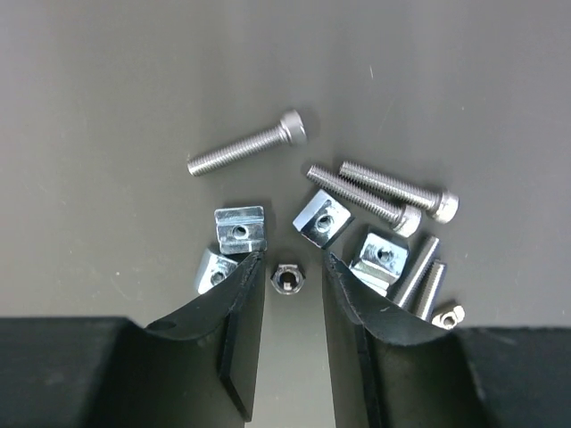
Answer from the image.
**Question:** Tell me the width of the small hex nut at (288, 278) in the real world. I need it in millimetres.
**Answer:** Around 14 mm

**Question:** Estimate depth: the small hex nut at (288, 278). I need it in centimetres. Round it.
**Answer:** Around 15 cm

